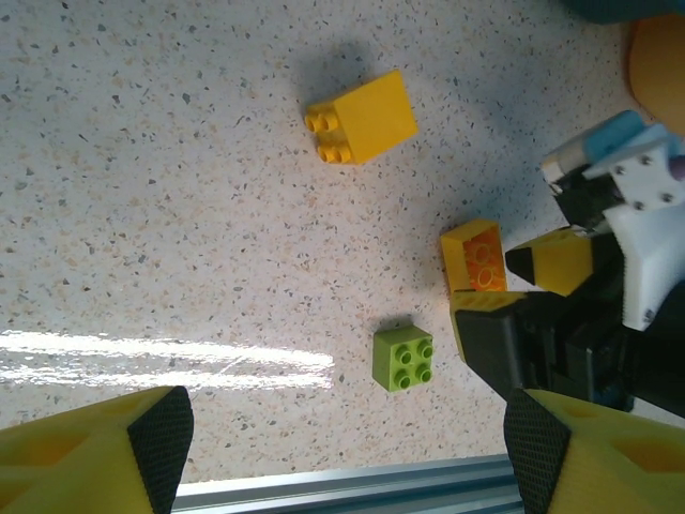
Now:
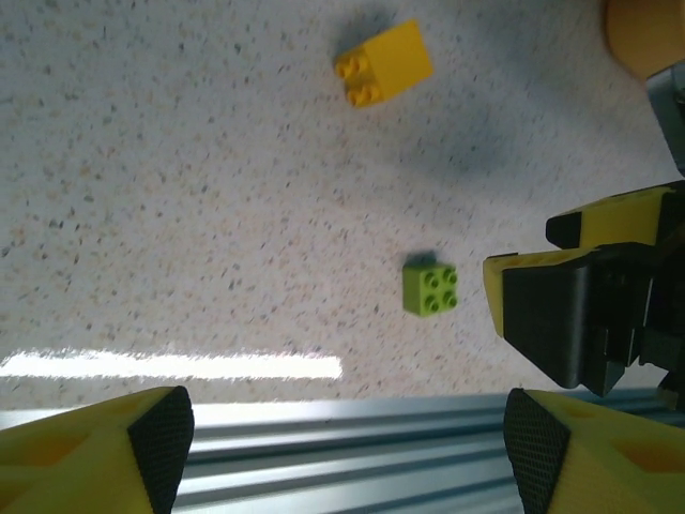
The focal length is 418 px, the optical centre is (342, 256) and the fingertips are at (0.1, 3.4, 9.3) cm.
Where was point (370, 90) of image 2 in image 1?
[340, 153]
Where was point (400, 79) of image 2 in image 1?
[376, 141]
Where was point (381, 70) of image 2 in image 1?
[354, 132]
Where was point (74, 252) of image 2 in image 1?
out of view
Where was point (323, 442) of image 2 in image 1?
[286, 508]
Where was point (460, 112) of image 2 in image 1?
[452, 163]
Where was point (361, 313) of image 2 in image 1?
[323, 383]
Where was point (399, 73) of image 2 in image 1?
[376, 134]
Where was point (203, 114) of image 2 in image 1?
[142, 174]
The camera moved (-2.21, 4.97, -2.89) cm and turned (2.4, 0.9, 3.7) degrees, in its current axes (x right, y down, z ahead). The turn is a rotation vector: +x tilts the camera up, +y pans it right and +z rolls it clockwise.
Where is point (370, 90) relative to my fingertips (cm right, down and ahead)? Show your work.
Match in image 1: (340, 153)
Lens distortion: small
Corrected for the turn = (340, 153) rotated by (-2.4, -0.9, -3.7) degrees = (327, 172)
Shift in y = 172 − 90 = 82 px
Pixels from centre = 172 − 256 = -84 px
Depth = (focal length × move down − pixels from centre × move ahead) ÷ shift = (418 × 4.97 − (-84) × (-2.89)) ÷ 82 = (2077.46 − 242.76) ÷ 82 = 1834.7 ÷ 82 = 22.4 cm
Right of the camera = (x − centre x) × depth ÷ focal length = (370 − 342) × 22.4 ÷ 418 = 1.5 cm
Down from the camera = (y − centre y) × depth ÷ focal length = (90 − 256) × 22.4 ÷ 418 = -8.9 cm
From the fingertips = (right, down, depth) − fingertips = (1.5, -8.9, 22.4) − (0.1, 3.4, 9.3) = (1.4, -12.3, 13.1) cm
Between the fingers? no
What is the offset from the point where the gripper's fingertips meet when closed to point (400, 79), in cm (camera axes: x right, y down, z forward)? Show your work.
Match in image 1: (376, 141)
Lens distortion: small
Corrected for the turn = (376, 141) rotated by (-2.4, -0.9, -3.7) degrees = (362, 158)
Shift in y = 158 − 79 = 79 px
Pixels from centre = 158 − 256 = -98 px
Depth = (focal length × move down − pixels from centre × move ahead) ÷ shift = (418 × 4.97 − (-98) × (-2.89)) ÷ 79 = (2077.46 − 283.22) ÷ 79 = 1794.24 ÷ 79 = 22.7 cm
Right of the camera = (x − centre x) × depth ÷ focal length = (400 − 342) × 22.7 ÷ 418 = 3.1 cm
Down from the camera = (y − centre y) × depth ÷ focal length = (79 − 256) × 22.7 ÷ 418 = -9.6 cm
From the fingertips = (right, down, depth) − fingertips = (3.1, -9.6, 22.7) − (0.1, 3.4, 9.3) = (3.0, -13.0, 13.4) cm
Between the fingers? no
